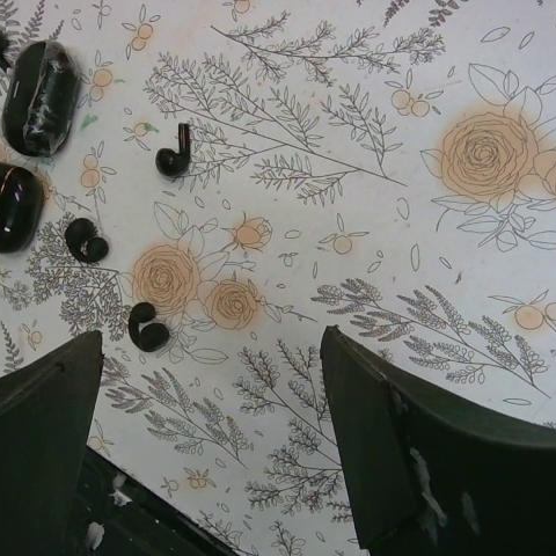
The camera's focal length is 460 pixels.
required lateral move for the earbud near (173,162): Left.
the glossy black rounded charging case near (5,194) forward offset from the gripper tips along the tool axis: 13cm.
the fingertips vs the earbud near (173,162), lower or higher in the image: Lower.
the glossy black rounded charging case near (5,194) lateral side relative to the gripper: Left.
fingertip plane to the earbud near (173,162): 13cm.
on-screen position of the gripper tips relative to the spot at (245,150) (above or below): Below.
